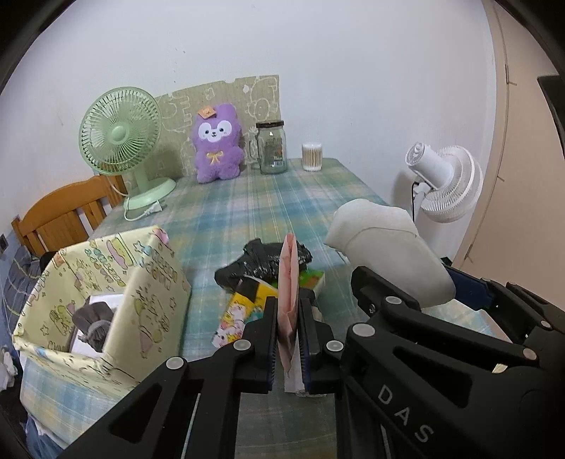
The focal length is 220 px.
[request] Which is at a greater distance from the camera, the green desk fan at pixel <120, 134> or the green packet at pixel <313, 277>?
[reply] the green desk fan
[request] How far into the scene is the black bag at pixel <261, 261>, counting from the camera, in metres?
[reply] 0.22 metres
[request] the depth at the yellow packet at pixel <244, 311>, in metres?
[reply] 0.18 metres
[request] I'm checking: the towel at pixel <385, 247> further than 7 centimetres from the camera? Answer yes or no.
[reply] yes
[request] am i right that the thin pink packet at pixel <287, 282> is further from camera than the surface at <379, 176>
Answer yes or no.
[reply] no
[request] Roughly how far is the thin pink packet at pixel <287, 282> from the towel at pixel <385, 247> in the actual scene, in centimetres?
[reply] 7 centimetres
